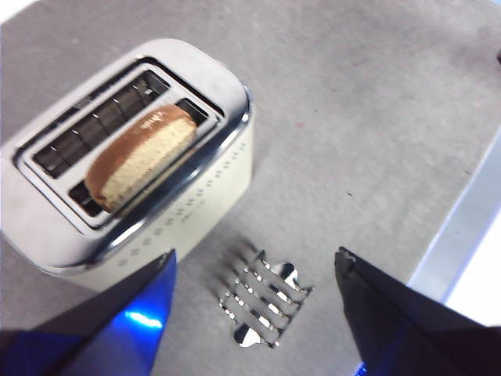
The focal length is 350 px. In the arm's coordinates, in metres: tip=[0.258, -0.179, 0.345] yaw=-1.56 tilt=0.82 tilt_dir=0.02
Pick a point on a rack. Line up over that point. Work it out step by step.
Rack: at (265, 298)
Going straight down, the gripper lands at: (260, 335)
Gap right in the picture ≈ 0.007 m
Gap up in the picture ≈ 0.044 m
Picture right, in the arm's axes = (cos(yaw), sin(yaw)) = (cos(-1.56), sin(-1.56)) = (0.011, -1.000)
Picture up, in the arm's axes = (-sin(yaw), cos(yaw)) = (1.000, 0.011)
Move = gap right × picture right + gap up × picture up = 0.007 × (0.011, -1.000) + 0.044 × (1.000, 0.011) = (0.044, -0.007) m
Goal = tip + move = (0.258, -0.179) + (0.044, -0.007) = (0.302, -0.186) m
Distance to move = √(0.044² + (-0.007)²) = 0.045 m
Lined up already (within 0.02 m)? 0.045 ≥ 0.02, so no
